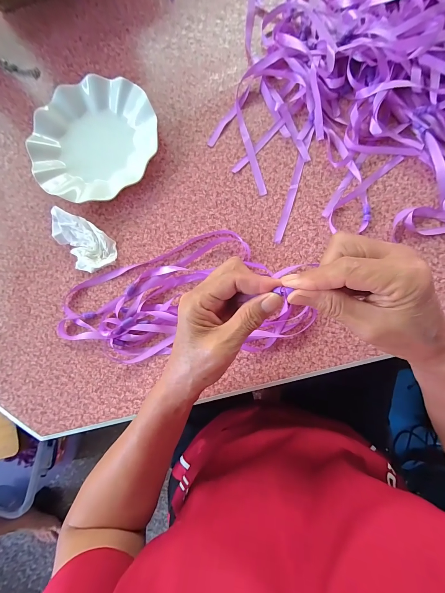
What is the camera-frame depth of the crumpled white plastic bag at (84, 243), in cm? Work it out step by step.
Opposite edges: (51, 209), (114, 262)
True size parallel to the image plane ~ 11.4 cm
Size in the image = sqrt((114 - 51)**2 + (262 - 209)**2) = 82 px
Focal length ~ 270 px
Distance = focal length * true size / size in the image = 270 * 11.4 / 82 = 37.5 cm
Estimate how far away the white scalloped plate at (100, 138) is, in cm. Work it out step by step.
Opposite edges: (25, 142), (158, 142)
True size parallel to the image plane ~ 19.1 cm
Size in the image = 158 - 25 = 133 px
Distance = focal length * true size / size in the image = 270 * 19.1 / 133 = 38.8 cm
